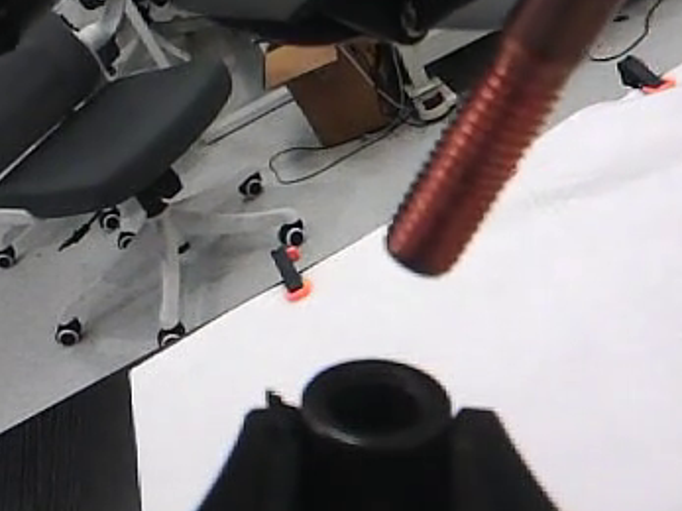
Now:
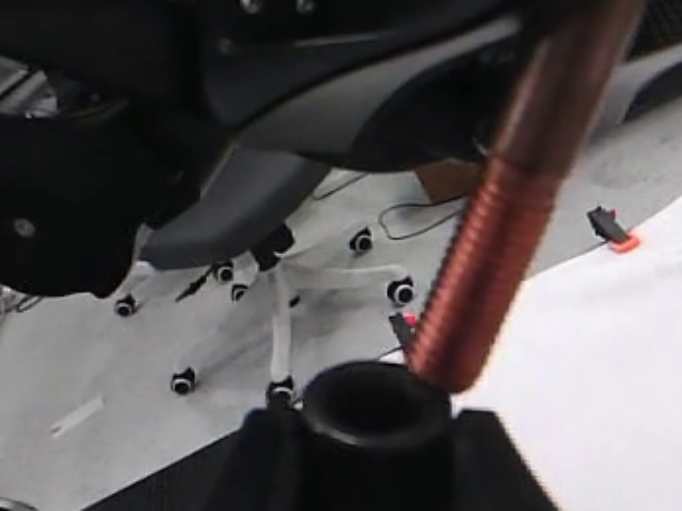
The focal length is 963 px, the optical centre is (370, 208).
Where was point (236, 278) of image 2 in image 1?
[123, 225]
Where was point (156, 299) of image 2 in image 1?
[38, 249]
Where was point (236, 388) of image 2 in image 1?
[124, 336]
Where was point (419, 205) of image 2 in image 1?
[310, 148]
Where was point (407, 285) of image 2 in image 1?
[298, 229]
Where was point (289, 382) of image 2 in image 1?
[179, 328]
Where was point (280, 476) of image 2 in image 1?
on the gripper
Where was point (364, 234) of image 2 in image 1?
[255, 179]
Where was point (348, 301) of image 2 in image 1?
[239, 246]
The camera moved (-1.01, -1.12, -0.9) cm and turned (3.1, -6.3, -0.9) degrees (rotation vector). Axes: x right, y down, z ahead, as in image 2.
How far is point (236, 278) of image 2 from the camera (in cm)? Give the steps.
Match in image 1: (123, 225)
Lens distortion: small
Without the rotation = (123, 225) rotated by (-3.1, 6.3, 0.9) degrees = (232, 273)
Disparity in y = 273 − 278 = -5 px, too small to triangulate
Depth ≈ 275.4 cm
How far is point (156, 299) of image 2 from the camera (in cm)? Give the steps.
Match in image 1: (38, 249)
Lens distortion: small
Without the rotation = (38, 249) rotated by (-3.1, 6.3, 0.9) degrees = (151, 295)
Disparity in x = 151 − 156 = -5 px, too small to triangulate
Depth ≈ 303.9 cm
